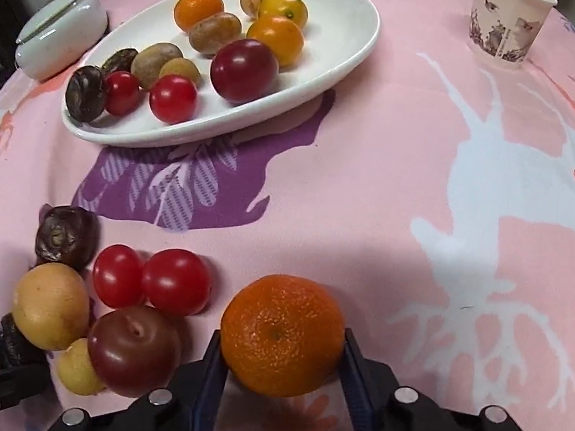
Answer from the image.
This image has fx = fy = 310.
**whats closer to the camera the small yellow fruit at (x=74, y=367) or the white oval plate at (x=340, y=31)**
The small yellow fruit.

**whats closer to the camera the paper cup at (x=497, y=38) or the white ceramic jar at (x=63, y=40)**
The paper cup.

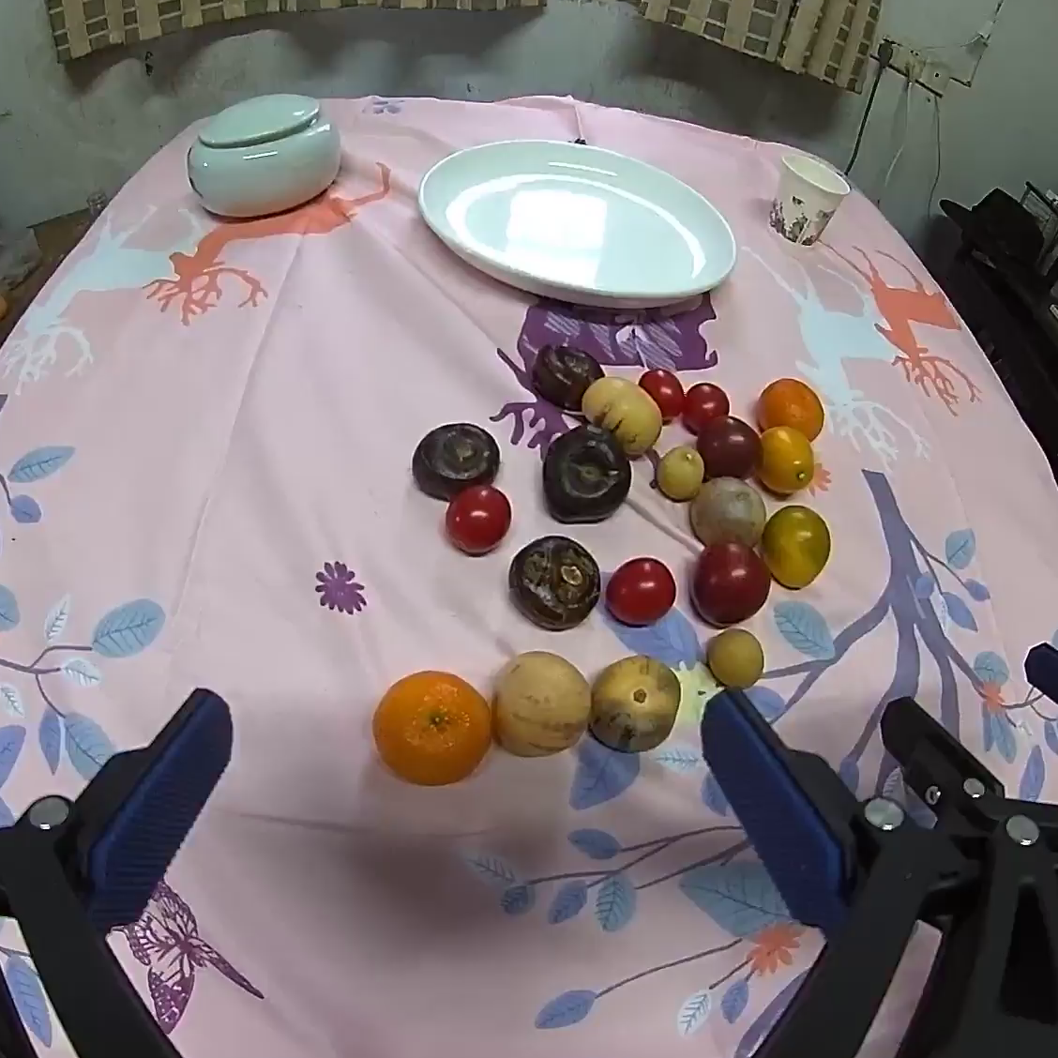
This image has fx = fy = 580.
**whats closer to the camera the oval white plate at (x=561, y=221) or the tan round fruit at (x=540, y=708)**
The tan round fruit.

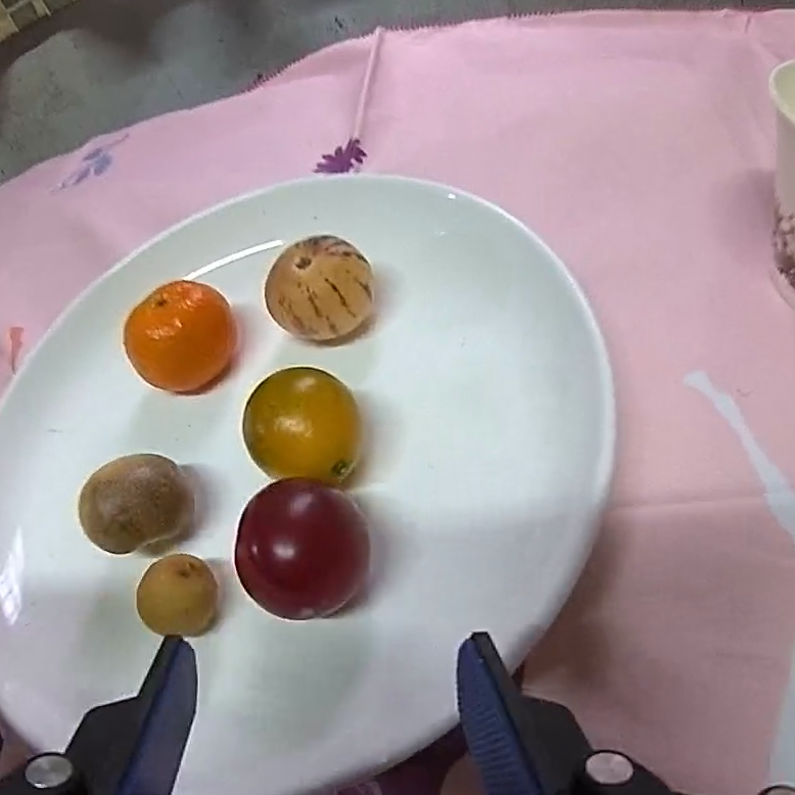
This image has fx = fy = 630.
**whats closer to the camera the brown fruit at (x=318, y=286) or the red fruit at (x=300, y=535)**
The red fruit.

